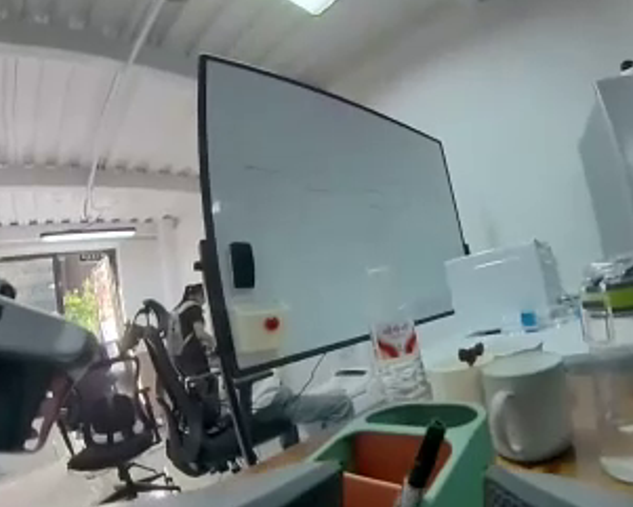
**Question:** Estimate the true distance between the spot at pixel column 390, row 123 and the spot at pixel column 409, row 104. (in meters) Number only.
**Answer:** 0.90

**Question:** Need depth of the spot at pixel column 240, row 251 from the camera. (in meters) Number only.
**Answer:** 0.80

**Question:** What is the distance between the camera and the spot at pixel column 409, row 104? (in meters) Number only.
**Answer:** 2.08

